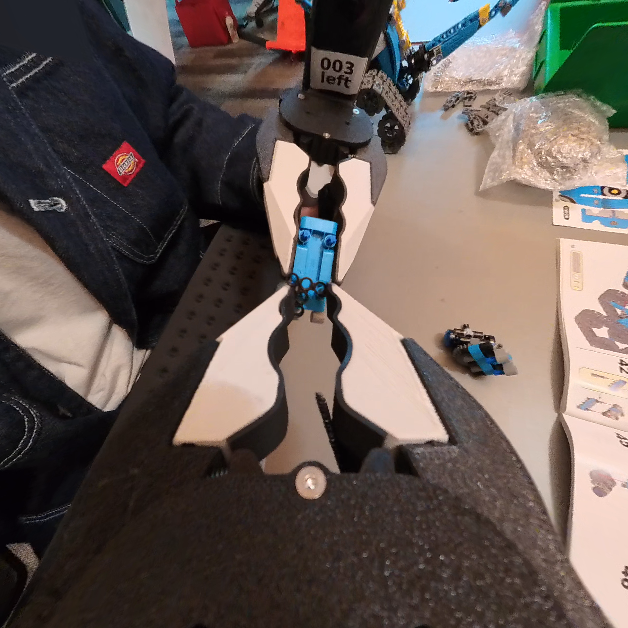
> The blue assembly at [314, 258] or the spot at pixel [17, 536], farther from camera?
the spot at pixel [17, 536]
> Please determine how far apart the black studded mat at [217, 288] and the spot at pixel [102, 383] are.
17 cm
> Depth estimate for the spot at pixel [102, 383], please.
30 cm
> What distance is the black studded mat at [217, 288] from the camera at?
30 cm
> Say the depth of the spot at pixel [150, 122].
32 cm
> camera distance: the spot at pixel [76, 152] less than the spot at pixel [92, 335]? True or false?
true
> Need depth of the spot at pixel [500, 441] from the camera.
6 cm
> Judging from the image, how far is the spot at pixel [547, 300] from the blue assembly at [314, 258]?
25 cm
